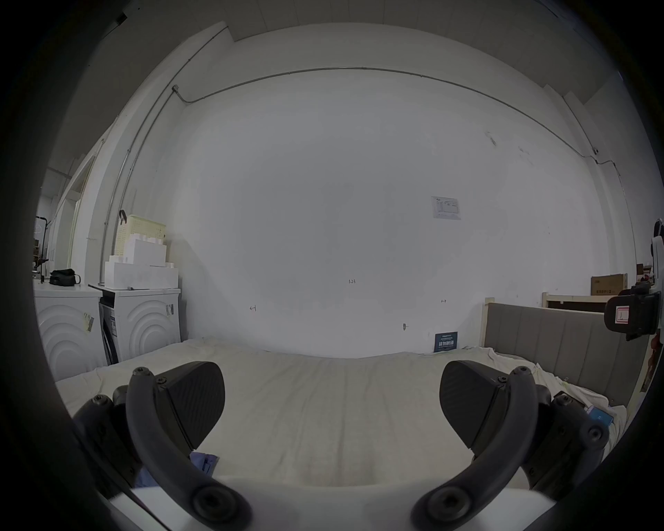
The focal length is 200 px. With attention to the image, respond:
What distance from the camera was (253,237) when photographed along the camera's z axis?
1249mm

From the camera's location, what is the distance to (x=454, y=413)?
63 mm

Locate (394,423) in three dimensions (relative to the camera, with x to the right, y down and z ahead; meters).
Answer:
(0.189, 0.487, 0.457)

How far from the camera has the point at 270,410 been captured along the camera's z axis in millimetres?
514

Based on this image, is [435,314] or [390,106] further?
[390,106]

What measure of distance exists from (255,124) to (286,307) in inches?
61.42

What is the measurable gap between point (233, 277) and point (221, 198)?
623mm

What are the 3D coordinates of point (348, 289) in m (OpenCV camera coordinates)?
(0.096, 0.140, 1.178)

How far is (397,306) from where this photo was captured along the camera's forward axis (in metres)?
1.149

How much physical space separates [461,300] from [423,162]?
3.345ft

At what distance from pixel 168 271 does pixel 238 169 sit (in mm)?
936

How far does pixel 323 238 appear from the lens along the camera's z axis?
3.990 ft

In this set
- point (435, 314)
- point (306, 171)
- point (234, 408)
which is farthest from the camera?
point (306, 171)

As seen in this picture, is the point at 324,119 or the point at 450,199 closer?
the point at 450,199

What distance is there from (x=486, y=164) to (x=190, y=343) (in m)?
2.589

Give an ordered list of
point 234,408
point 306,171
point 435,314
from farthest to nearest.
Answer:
1. point 306,171
2. point 435,314
3. point 234,408

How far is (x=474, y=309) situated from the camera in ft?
3.619

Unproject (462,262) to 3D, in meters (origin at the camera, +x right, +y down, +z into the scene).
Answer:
(0.878, -0.022, 1.140)

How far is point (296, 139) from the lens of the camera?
4.247 ft

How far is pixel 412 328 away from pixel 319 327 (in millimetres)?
582

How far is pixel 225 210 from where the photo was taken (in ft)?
4.214

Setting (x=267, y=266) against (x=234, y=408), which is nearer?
(x=234, y=408)

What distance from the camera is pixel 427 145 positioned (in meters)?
1.220
